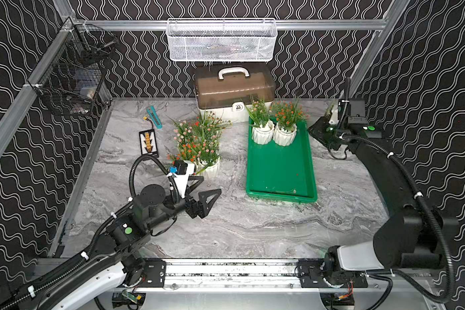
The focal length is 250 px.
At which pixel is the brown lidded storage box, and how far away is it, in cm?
(226, 89), 96.8 cm
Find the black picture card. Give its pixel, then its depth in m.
(149, 150), 1.023 m
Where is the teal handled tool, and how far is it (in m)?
(158, 122), 1.129 m
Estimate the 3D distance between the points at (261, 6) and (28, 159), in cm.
93.2
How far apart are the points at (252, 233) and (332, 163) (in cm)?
44.5
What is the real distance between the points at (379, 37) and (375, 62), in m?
0.11
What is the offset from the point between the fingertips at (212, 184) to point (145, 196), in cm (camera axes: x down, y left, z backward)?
-1.1, 14.9, 16.1
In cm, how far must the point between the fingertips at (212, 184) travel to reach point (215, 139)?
22.1
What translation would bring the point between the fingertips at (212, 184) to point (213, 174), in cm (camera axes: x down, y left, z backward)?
1.3, -0.4, -22.6
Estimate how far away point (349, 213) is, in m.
0.88
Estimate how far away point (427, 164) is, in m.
0.76
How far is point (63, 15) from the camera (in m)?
0.90
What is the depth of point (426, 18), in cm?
78.5
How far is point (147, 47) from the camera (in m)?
1.06
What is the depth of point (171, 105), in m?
1.20
